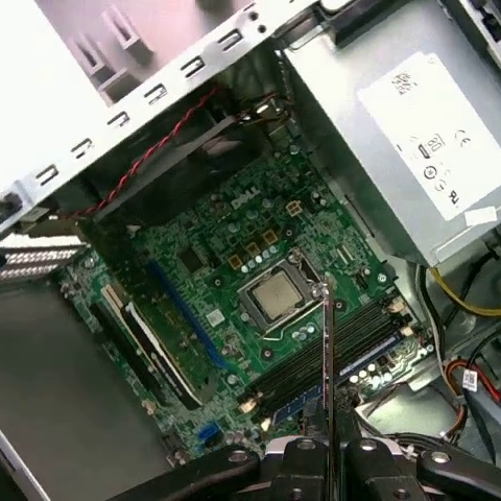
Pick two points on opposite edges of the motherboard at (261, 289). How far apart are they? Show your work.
Actual size ≈ 24.3 cm
Edge pixels: (118, 367), (362, 235)
Size in the image = √((362 − 118)² + (367 − 235)²) = 277 px
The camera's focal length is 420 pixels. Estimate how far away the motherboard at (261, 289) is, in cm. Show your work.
Distance from the camera = focal length × actual size / size in the image = 420 × 24.3 / 277 = 36.8 cm
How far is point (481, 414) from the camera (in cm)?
28.7
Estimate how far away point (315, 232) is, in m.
0.350
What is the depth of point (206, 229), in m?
0.356
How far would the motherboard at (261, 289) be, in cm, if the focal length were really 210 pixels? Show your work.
Distance from the camera = focal length × actual size / size in the image = 210 × 24.3 / 277 = 18.4 cm
